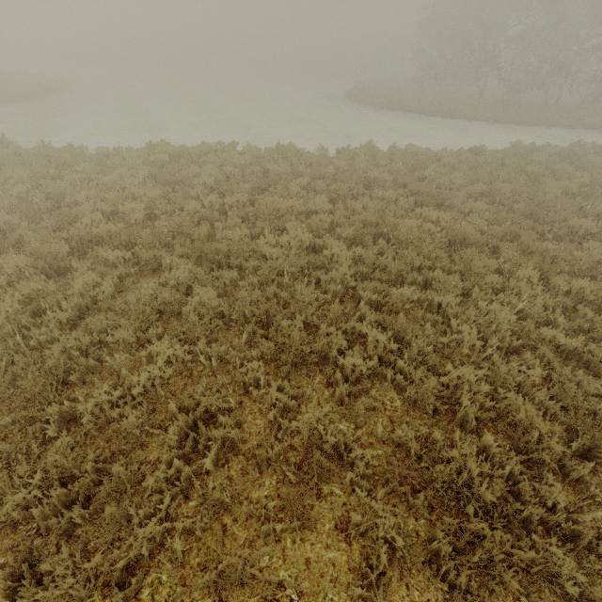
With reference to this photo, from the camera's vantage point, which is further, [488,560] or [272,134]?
[272,134]

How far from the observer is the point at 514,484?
3449 millimetres

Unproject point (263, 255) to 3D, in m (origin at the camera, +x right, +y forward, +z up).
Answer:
(-0.86, 6.95, 1.05)

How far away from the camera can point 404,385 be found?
429cm

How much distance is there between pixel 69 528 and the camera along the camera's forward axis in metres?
2.89

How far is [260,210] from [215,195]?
5.19 ft

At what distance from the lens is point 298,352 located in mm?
4379

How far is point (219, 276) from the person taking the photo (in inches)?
241

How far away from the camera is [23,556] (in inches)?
103

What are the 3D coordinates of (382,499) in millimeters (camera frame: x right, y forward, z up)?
(896, 3316, -2192)

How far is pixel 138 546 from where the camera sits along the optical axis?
8.82 feet

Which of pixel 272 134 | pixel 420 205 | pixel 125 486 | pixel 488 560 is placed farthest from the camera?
pixel 272 134

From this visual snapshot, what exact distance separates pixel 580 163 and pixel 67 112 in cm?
2878

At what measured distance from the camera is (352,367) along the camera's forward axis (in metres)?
4.22

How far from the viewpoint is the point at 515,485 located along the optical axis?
3.35 meters

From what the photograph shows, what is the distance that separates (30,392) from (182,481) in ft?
7.03

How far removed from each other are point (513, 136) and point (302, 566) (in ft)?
89.7

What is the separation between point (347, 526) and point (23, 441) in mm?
3647

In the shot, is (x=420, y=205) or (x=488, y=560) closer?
(x=488, y=560)

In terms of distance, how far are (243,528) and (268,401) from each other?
4.52 feet

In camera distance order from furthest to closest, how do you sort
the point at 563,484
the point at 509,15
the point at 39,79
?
the point at 509,15
the point at 39,79
the point at 563,484

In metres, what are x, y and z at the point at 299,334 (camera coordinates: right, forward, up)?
(-0.02, 4.28, -0.47)

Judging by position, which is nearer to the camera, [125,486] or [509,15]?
[125,486]
